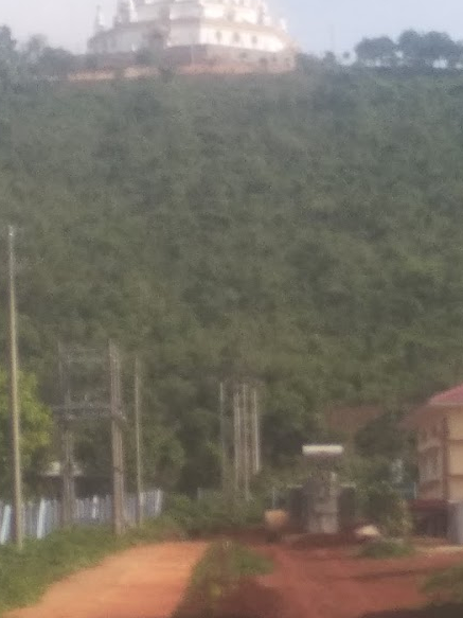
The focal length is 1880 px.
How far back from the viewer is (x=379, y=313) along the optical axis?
77729 millimetres

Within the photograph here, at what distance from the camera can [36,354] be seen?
241ft

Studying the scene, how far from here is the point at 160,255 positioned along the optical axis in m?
79.9

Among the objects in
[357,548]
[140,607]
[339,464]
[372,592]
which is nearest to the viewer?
[140,607]

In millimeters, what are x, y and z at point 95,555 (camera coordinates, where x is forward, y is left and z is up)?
(50692, 3643, -6631)

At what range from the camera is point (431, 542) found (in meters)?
58.5

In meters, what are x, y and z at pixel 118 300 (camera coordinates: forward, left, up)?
(76.29, 4.60, 0.34)

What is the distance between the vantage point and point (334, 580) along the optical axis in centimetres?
4292

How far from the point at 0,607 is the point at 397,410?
42.9 m

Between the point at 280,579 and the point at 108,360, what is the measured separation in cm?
1759

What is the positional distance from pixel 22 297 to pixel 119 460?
1664 centimetres

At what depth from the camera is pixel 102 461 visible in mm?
78924

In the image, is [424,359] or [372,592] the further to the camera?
[424,359]

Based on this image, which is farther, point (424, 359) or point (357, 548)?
point (424, 359)

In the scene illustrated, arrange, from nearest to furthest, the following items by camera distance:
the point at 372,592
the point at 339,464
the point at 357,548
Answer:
the point at 372,592
the point at 357,548
the point at 339,464

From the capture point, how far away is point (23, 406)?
5824 centimetres

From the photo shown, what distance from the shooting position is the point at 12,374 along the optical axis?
41693 millimetres

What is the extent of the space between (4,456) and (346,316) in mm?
25487

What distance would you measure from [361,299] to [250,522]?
11.3 metres

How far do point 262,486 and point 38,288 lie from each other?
13.1 metres

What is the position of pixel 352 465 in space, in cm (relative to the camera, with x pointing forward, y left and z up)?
(7122, -457, -593)

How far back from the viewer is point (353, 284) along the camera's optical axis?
7840 cm

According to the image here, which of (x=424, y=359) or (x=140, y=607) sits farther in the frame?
(x=424, y=359)
